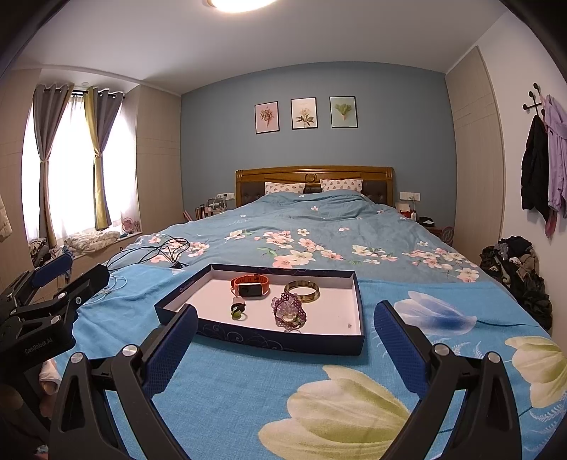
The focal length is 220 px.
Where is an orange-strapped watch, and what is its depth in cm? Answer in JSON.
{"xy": [248, 285], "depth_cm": 36.6}
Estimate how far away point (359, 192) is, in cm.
198.8
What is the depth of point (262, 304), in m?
0.347
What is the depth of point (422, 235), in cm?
100.8
